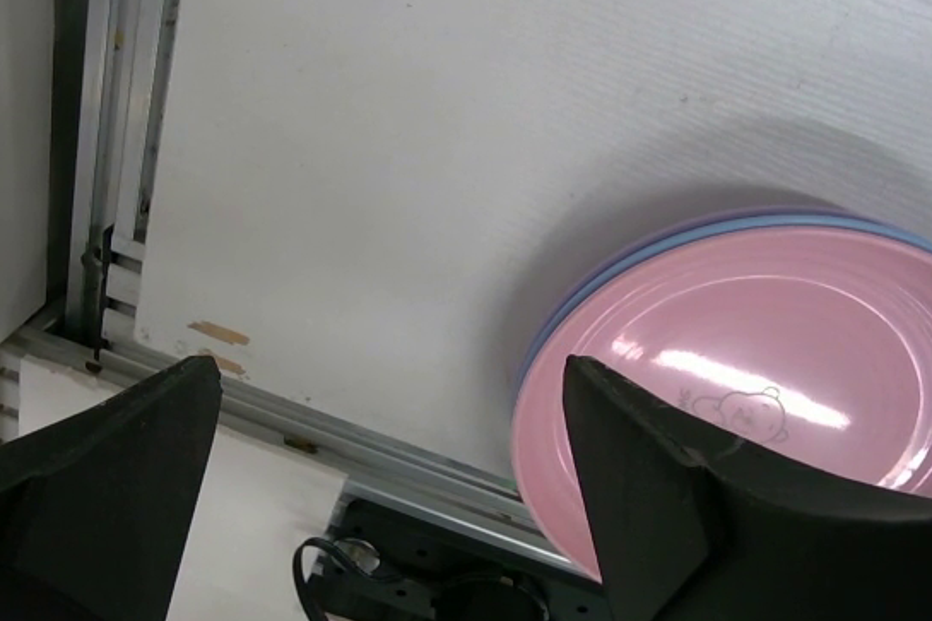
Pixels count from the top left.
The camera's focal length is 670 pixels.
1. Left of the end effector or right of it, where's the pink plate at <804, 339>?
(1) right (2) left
(1)
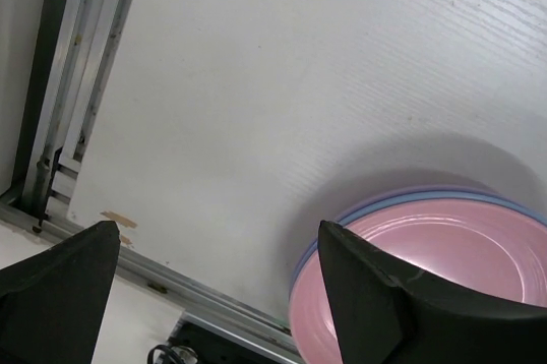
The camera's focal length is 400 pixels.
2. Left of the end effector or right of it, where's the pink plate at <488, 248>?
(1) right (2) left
(1)
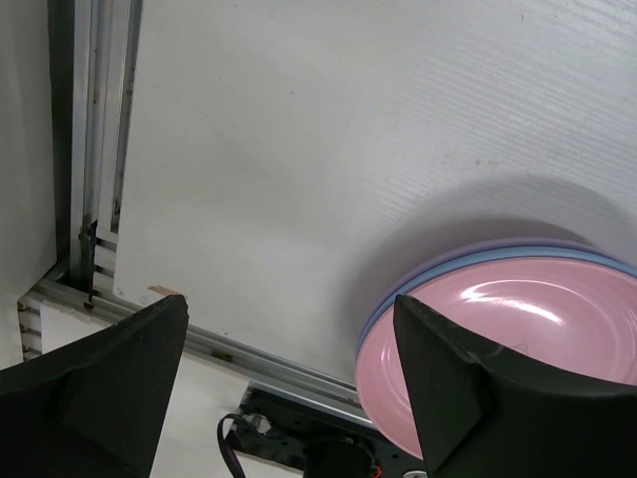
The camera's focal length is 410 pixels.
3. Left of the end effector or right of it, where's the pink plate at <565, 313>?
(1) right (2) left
(1)
